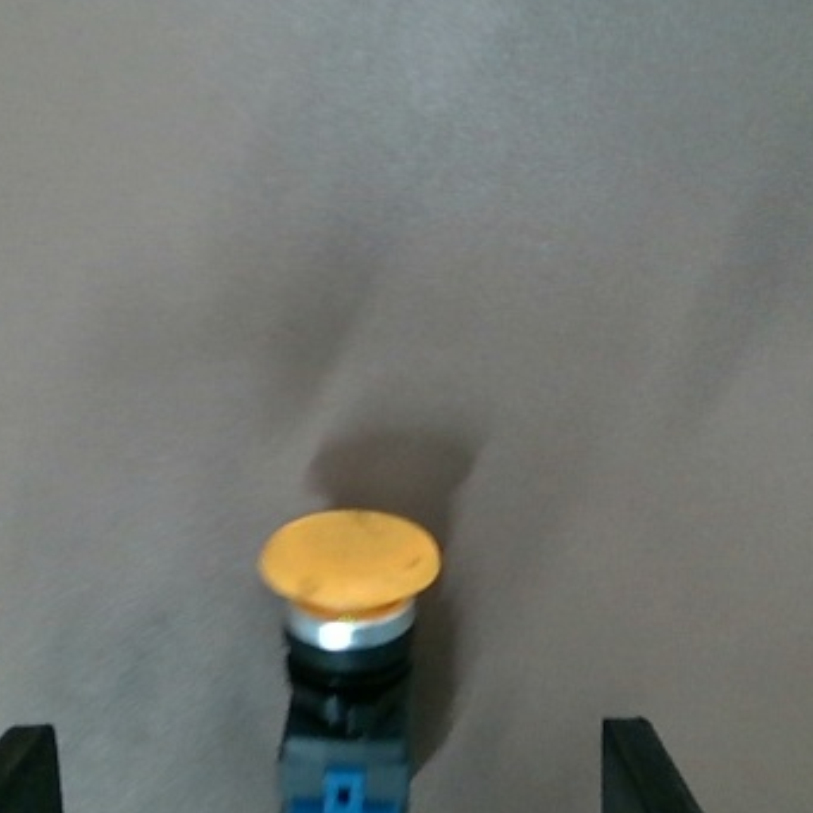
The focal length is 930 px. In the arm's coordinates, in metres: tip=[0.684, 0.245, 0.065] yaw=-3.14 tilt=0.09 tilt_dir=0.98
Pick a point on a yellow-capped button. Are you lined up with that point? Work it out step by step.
Yellow-capped button: pixel (344, 661)
Spot straight below the gripper: (347, 653)
Error right in the image ≈ 0.000 m
Error up in the image ≈ -0.003 m
Image right, in the arm's axes = (cos(yaw), sin(yaw)) = (cos(-3.14), sin(-3.14)) = (-1.000, -0.002)
Image up, in the arm's axes = (-sin(yaw), cos(yaw)) = (0.002, -1.000)
Move = error right · image right + error up · image up = 0.000 · (-1.000, -0.002) + (-0.003) · (0.002, -1.000) = (0.000, 0.003) m
Target = tip + move = (0.684, 0.245) + (0.000, 0.003) = (0.684, 0.248) m
Length of the move = √(0.000² + 0.003²) = 0.003 m
Lined up (within 0.02 m)? 0.003 < 0.02, so yes
